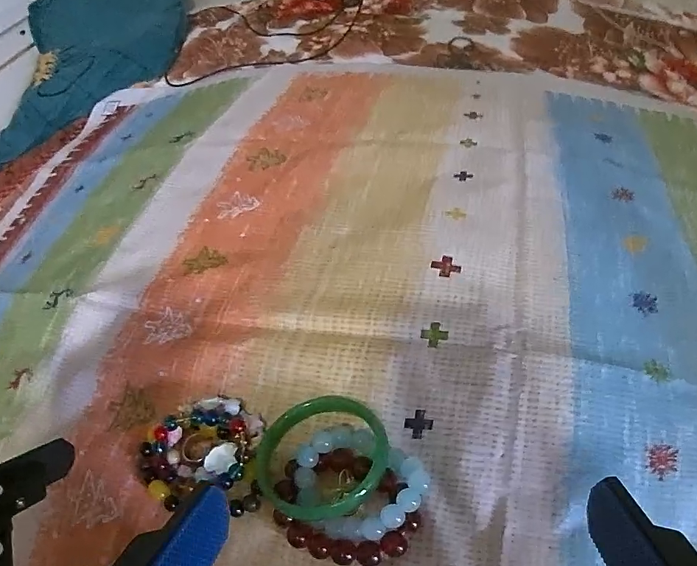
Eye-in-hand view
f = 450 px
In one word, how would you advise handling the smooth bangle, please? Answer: Gently
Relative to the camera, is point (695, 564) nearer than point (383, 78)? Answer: yes
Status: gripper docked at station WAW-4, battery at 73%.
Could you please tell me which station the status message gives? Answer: Station WAW-4
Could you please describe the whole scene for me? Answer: Several pieces of jewellery, including beaded bracelets and a smooth bangle, lie together on a striped cloth decorated with small motifs. Behind it is a floral-patterned fabric with a dark cable running across it, and a teal cloth item sits at the upper left. Parts of the gripper can be seen at the lower edges.
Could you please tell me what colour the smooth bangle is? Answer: The smooth bangle is green.
